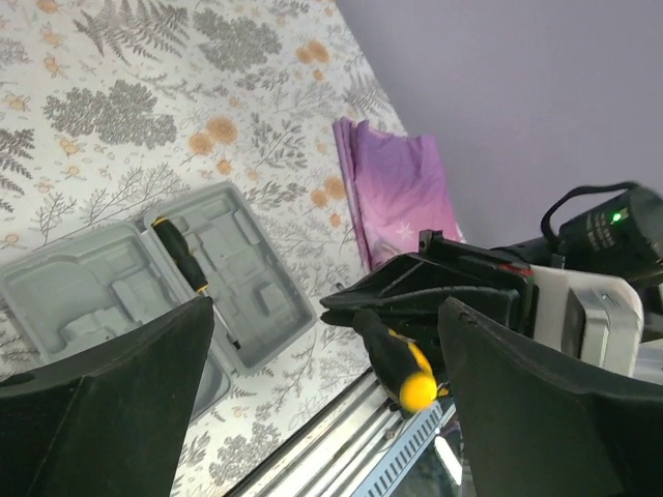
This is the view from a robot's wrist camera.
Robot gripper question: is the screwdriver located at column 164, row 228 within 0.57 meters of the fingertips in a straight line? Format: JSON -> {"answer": true}
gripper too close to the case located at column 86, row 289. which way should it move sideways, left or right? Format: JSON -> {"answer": "right"}
